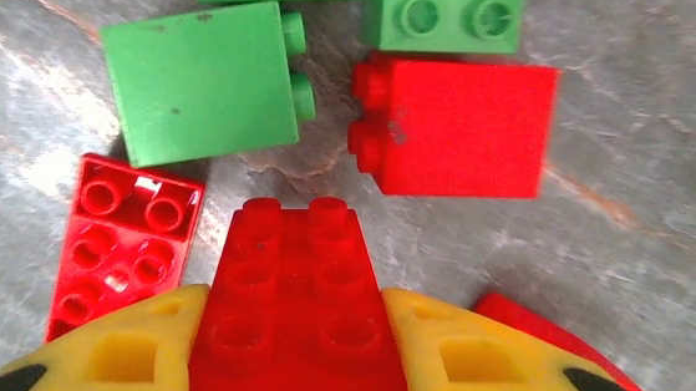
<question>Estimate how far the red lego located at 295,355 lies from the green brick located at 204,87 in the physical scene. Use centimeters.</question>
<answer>About 6.0 centimeters</answer>
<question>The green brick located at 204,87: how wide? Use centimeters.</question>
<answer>About 3.8 centimeters</answer>
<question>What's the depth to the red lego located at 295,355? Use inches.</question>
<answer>About 2.6 inches</answer>
